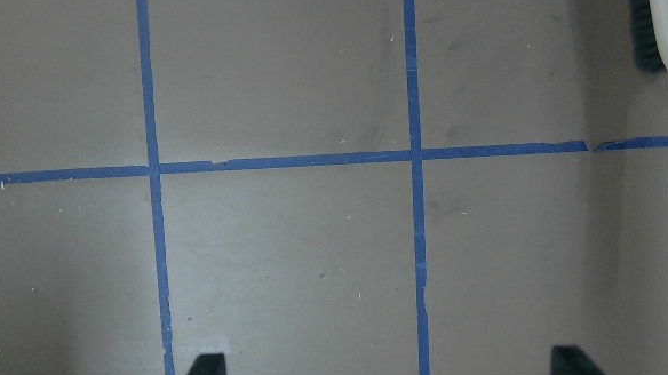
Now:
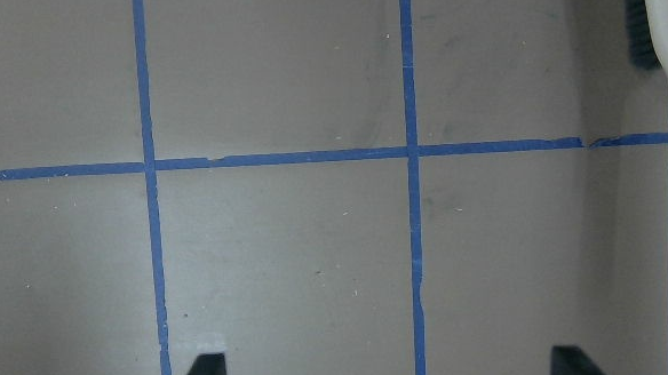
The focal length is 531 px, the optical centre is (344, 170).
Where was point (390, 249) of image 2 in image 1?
[394, 253]
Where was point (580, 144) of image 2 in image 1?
[585, 148]
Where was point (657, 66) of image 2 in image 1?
[661, 70]
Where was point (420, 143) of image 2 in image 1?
[423, 146]
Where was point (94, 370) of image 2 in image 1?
[98, 373]
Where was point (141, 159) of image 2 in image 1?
[145, 162]
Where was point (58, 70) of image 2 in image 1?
[63, 74]
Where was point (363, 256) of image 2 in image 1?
[367, 260]
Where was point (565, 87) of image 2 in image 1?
[570, 90]
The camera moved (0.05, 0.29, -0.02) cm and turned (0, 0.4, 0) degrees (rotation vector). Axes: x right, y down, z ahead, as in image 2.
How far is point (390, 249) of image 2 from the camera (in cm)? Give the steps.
In image 1: (394, 253)
Lens distortion: small
Without the rotation = (394, 253) rotated by (0, -0.4, 0) degrees = (390, 253)
Disparity in y = 253 − 249 = 4 px, too small to triangulate
Depth by eye ≈ 49.5 cm
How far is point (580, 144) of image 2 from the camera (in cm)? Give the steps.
In image 1: (585, 148)
Lens distortion: small
Without the rotation = (585, 148) rotated by (0, -0.4, 0) degrees = (581, 148)
Disparity in y = 148 − 144 = 4 px, too small to triangulate
Depth by eye ≈ 48.1 cm
